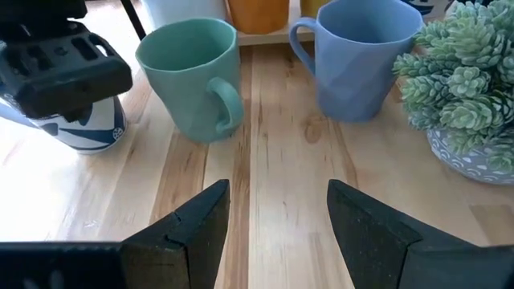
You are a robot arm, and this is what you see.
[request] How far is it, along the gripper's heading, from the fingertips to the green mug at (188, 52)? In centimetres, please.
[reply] The green mug at (188, 52): 18.6 centimetres.
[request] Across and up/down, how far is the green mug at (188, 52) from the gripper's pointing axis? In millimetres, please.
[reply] Go 83 millimetres left and 56 millimetres up.
